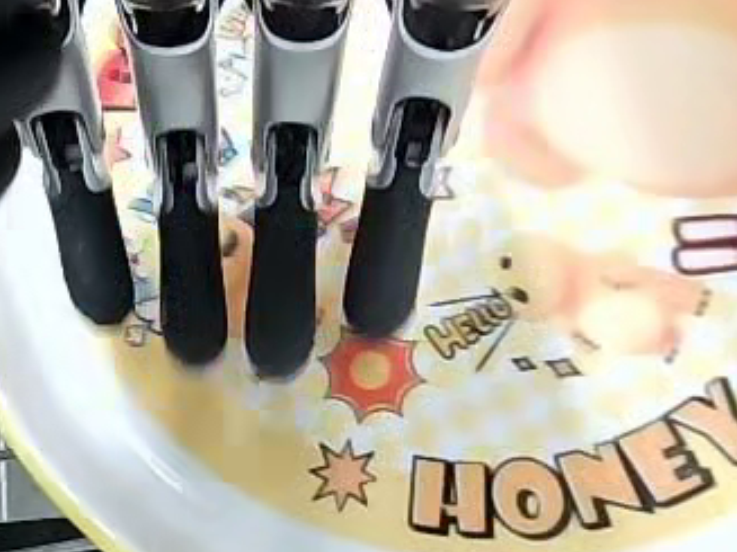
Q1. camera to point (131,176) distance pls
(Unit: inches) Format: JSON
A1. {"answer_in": 5.4}

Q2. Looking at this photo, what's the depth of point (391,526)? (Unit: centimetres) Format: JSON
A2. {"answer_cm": 13.3}

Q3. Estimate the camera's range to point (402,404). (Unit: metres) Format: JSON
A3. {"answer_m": 0.142}

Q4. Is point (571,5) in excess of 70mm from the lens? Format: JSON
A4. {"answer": true}

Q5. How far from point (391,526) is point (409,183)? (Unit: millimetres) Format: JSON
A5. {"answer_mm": 62}

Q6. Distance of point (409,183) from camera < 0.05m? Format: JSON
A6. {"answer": false}

